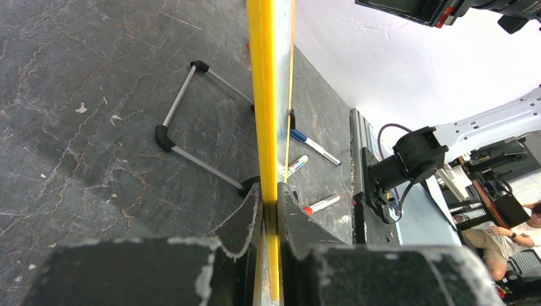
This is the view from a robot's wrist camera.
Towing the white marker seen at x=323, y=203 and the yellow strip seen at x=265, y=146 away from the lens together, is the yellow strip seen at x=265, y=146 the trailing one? yes
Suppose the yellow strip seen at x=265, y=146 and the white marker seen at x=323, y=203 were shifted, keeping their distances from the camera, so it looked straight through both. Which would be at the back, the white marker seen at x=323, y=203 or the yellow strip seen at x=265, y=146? the white marker
